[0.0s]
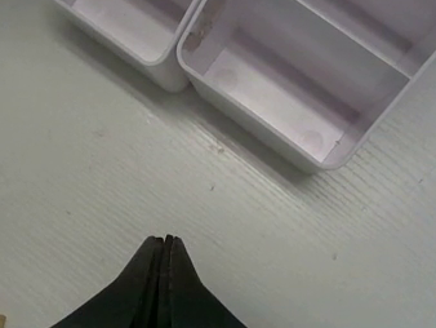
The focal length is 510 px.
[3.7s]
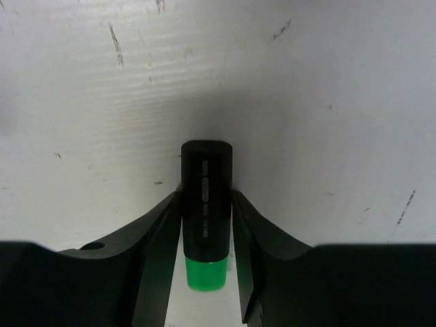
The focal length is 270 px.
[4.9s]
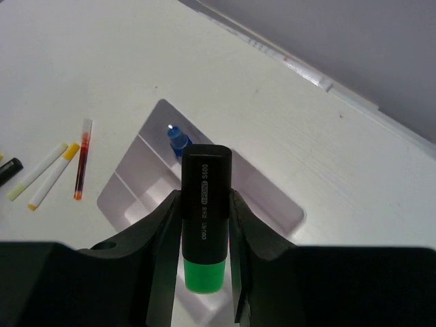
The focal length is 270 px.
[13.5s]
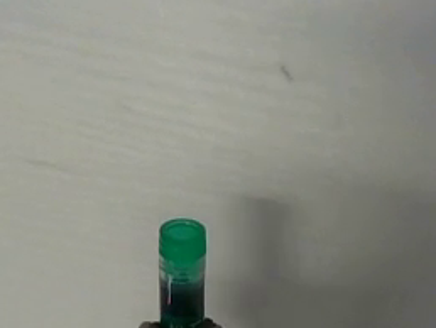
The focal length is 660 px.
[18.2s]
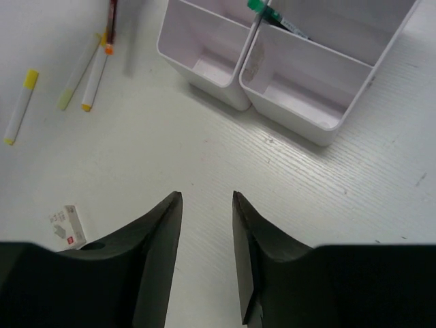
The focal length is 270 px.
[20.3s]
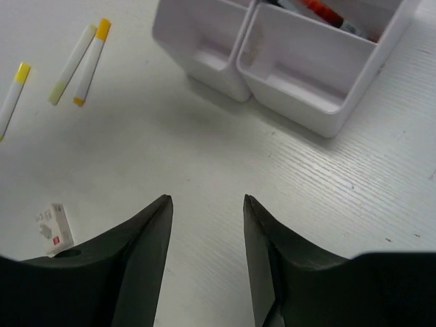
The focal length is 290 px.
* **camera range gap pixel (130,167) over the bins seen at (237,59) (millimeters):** 104
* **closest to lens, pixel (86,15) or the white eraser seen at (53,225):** white eraser seen at (53,225)
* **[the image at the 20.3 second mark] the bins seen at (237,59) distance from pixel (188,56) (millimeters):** 49
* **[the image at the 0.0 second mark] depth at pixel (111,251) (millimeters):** 306
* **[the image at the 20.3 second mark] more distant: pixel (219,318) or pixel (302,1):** pixel (219,318)
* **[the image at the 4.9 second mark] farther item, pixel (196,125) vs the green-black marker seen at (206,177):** pixel (196,125)
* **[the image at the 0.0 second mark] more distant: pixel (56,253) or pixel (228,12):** pixel (56,253)
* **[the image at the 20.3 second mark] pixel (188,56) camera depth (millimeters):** 259
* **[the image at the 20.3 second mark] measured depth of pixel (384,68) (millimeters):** 267
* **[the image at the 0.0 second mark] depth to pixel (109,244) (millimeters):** 306
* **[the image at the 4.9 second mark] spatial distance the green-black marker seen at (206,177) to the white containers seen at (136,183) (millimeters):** 253
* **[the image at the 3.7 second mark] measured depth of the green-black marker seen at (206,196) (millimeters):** 134
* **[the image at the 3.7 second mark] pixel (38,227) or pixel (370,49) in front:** pixel (370,49)
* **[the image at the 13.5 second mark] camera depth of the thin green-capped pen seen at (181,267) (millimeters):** 130
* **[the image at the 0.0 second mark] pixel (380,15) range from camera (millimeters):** 291
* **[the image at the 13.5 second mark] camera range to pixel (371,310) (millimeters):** 177
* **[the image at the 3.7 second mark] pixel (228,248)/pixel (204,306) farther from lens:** pixel (204,306)
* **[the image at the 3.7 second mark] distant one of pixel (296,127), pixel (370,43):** pixel (296,127)
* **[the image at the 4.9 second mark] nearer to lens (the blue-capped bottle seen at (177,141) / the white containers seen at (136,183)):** blue-capped bottle
